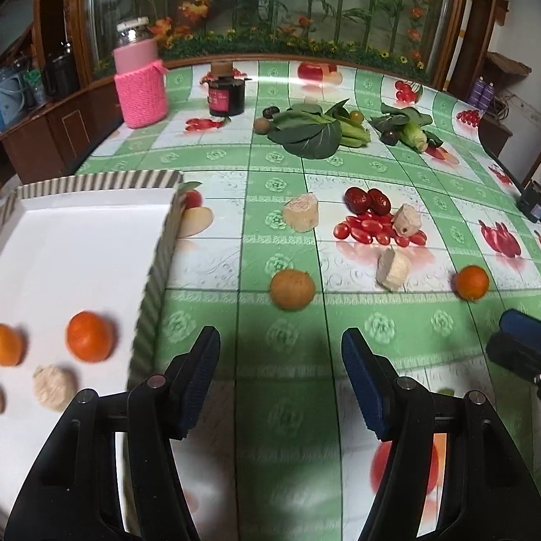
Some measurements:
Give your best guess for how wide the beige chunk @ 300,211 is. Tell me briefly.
About 0.028 metres across.
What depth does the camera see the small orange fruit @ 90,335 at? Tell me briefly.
0.115 metres from the camera.
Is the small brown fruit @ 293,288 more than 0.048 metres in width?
No
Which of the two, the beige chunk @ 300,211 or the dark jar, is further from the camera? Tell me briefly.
Probably the dark jar.
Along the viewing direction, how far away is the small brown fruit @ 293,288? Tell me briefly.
I'd estimate 0.152 metres.
